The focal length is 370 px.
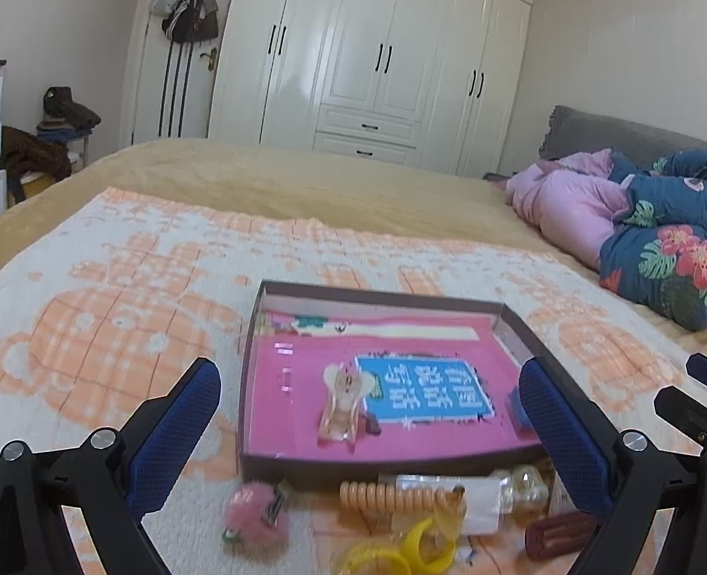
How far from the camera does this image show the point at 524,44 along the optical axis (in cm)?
238.8

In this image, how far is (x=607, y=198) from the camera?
834mm

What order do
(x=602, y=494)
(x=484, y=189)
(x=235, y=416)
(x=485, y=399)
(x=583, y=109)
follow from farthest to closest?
(x=583, y=109), (x=484, y=189), (x=485, y=399), (x=235, y=416), (x=602, y=494)

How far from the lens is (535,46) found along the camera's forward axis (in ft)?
7.440

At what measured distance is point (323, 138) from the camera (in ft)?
8.444

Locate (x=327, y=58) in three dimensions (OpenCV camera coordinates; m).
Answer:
(-0.203, -1.641, 2.293)

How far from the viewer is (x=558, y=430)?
0.079 metres

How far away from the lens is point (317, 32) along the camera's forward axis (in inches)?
85.72

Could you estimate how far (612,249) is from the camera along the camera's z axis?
0.719 meters

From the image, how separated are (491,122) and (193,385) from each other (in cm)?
317.6

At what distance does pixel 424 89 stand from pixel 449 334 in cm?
263.2

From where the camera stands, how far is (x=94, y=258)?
401 millimetres

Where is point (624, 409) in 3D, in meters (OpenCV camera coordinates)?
(0.307, 0.147, 0.322)

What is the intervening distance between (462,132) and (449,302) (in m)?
2.703

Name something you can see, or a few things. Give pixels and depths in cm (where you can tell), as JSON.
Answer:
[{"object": "clear peach hair clip", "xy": [341, 408]}, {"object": "orange-and-white patterned blanket", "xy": [99, 312], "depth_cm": 31.7}, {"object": "orange coil tie", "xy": [398, 497]}, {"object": "maroon hair clip", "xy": [557, 533], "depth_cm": 18.0}, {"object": "pink fluffy clip", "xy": [254, 518], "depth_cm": 16.4}, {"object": "shallow brown box", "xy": [524, 336], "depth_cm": 40.2}]

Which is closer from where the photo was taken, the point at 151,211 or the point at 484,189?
the point at 151,211

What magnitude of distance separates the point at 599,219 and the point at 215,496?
1025mm

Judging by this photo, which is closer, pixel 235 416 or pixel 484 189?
pixel 235 416
